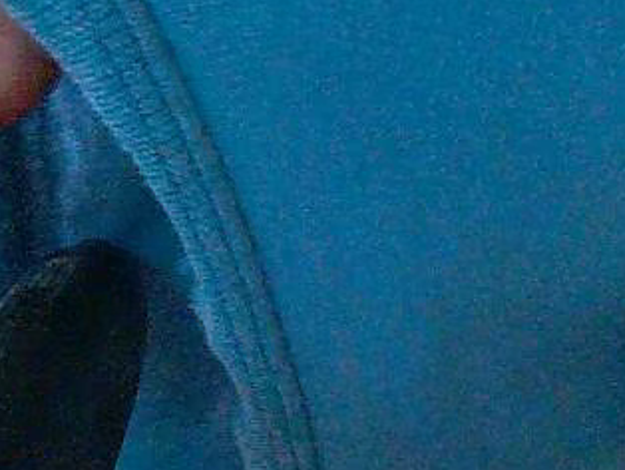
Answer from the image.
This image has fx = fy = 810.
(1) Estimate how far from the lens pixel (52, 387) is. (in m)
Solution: Close to 0.07 metres.
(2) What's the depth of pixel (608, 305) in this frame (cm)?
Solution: That's 9 centimetres.
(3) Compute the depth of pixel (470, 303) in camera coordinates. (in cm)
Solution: 9 centimetres.
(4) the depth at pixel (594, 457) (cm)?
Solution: It's 10 centimetres away.
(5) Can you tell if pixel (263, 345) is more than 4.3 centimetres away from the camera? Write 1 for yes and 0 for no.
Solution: 1
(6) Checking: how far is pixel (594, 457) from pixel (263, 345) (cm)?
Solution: That's roughly 5 centimetres.
